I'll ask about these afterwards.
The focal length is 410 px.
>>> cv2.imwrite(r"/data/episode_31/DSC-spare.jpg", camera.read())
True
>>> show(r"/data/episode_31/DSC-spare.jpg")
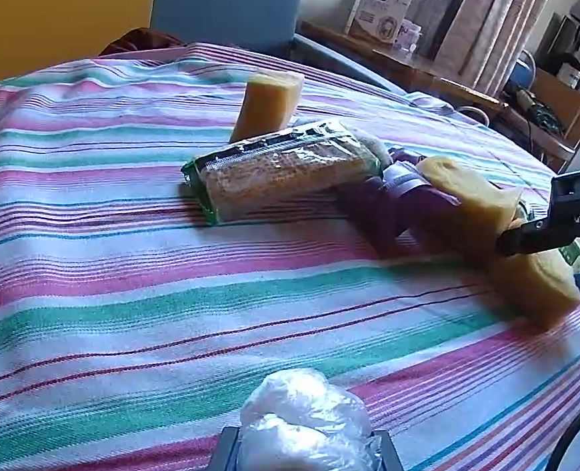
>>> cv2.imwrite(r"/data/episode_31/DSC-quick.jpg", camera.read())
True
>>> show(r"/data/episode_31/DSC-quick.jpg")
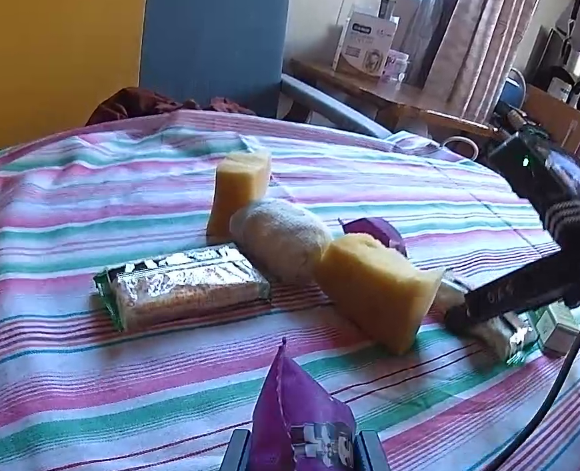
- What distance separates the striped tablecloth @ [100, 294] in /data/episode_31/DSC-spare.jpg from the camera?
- 15.1cm.
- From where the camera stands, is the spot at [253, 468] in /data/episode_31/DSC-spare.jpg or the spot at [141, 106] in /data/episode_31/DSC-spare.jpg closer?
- The spot at [253, 468] in /data/episode_31/DSC-spare.jpg.
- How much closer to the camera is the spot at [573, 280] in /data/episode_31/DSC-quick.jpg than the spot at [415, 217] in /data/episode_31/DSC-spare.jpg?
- 6.1cm.
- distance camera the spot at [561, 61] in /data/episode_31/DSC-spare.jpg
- 191.4cm.
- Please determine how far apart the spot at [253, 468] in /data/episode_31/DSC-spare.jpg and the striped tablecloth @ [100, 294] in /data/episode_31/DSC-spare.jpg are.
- 9.8cm.
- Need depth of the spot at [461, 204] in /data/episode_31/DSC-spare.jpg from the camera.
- 24.8cm.
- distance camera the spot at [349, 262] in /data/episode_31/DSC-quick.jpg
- 26.2cm.
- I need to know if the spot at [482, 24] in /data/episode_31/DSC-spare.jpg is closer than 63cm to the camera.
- No.
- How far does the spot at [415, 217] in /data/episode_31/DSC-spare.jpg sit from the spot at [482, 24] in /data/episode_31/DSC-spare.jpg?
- 160.0cm.
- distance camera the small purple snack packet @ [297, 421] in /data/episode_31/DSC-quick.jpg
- 9.4cm.
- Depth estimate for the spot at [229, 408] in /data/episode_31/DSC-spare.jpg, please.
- 12.5cm.
